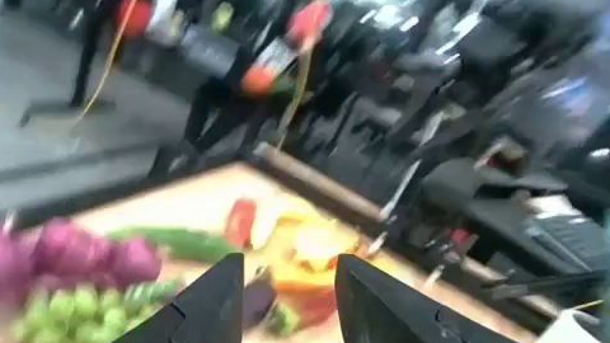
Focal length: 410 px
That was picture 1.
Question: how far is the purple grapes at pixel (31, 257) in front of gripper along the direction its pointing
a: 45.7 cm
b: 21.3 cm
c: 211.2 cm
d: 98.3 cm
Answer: b

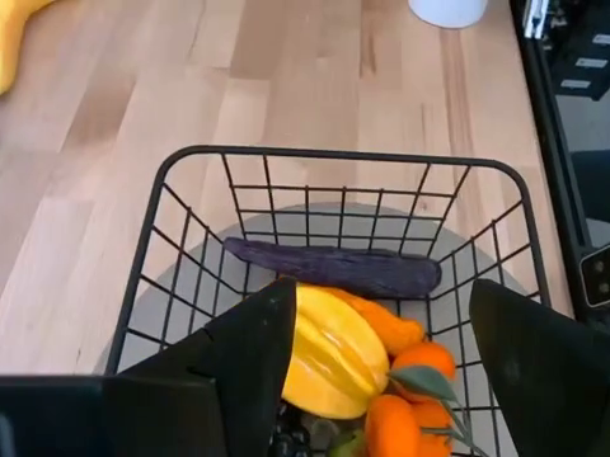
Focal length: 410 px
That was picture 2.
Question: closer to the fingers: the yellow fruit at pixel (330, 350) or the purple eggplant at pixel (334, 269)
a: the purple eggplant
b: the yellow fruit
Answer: b

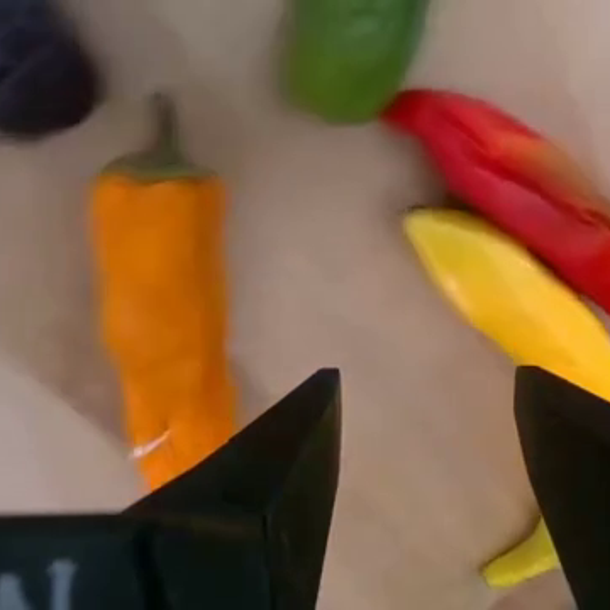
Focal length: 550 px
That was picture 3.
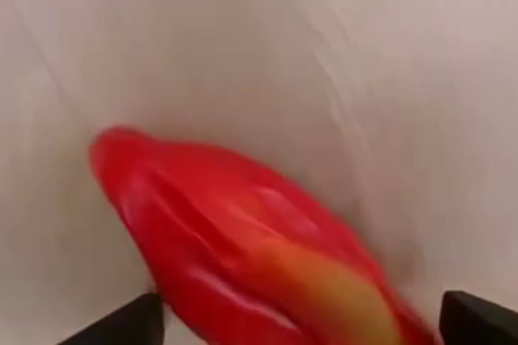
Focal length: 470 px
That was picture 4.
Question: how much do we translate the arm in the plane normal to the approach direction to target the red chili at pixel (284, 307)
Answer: 0.6 cm left, 1.1 cm up

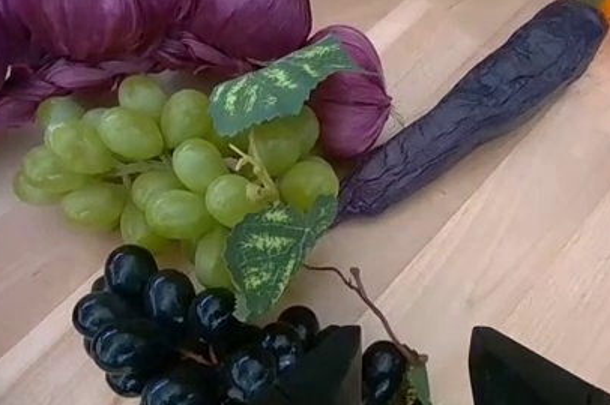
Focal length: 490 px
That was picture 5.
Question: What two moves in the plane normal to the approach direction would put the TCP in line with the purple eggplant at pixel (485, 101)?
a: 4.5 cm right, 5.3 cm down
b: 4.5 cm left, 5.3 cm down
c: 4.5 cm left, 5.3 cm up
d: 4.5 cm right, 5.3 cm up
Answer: d

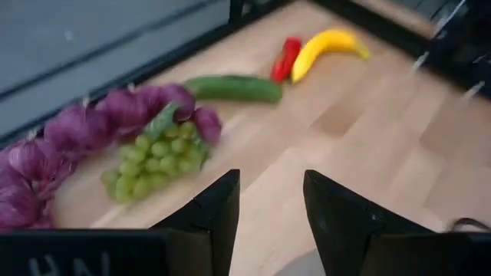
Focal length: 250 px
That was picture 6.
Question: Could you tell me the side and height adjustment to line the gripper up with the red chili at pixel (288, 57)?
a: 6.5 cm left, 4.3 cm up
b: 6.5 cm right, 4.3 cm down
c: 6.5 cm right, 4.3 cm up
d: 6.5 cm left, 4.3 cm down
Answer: c

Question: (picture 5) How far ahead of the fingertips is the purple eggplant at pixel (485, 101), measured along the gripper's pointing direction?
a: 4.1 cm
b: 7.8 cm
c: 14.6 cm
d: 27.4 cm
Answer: c

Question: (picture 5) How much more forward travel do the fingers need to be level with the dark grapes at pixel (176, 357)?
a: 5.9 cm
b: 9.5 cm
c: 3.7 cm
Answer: a

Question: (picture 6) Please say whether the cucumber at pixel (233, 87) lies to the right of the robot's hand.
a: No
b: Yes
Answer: a

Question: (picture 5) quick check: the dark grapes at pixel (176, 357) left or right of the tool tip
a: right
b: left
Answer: b

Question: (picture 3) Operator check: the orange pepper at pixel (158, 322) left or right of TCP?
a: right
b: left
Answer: b

